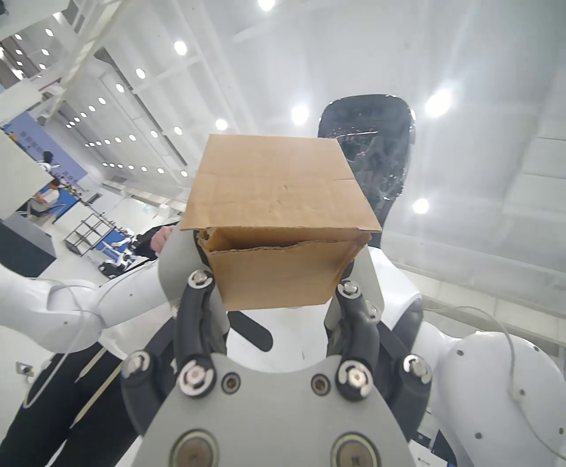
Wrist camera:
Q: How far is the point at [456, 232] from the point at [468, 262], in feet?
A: 3.9 feet.
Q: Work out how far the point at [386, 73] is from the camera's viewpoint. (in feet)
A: 18.9 feet.
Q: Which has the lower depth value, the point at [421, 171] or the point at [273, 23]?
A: The point at [273, 23].
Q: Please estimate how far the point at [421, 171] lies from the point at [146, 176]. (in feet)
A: 36.4 feet.
